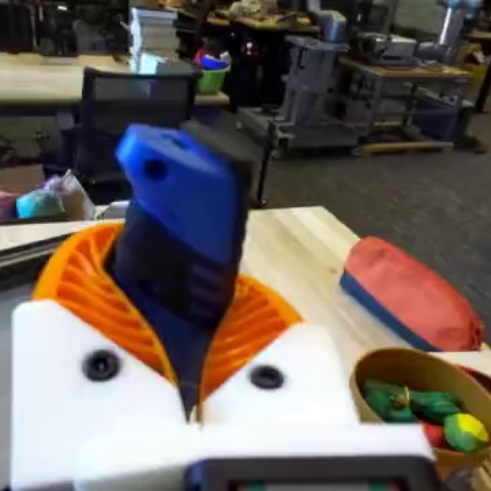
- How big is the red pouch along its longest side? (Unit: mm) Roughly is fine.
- The actual length of the red pouch is close to 234 millimeters.
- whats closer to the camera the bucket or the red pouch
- Of the red pouch and the bucket, the one nearer the lens is the bucket.
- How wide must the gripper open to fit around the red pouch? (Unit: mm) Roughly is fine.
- The red pouch is roughly 104 millimeters across.
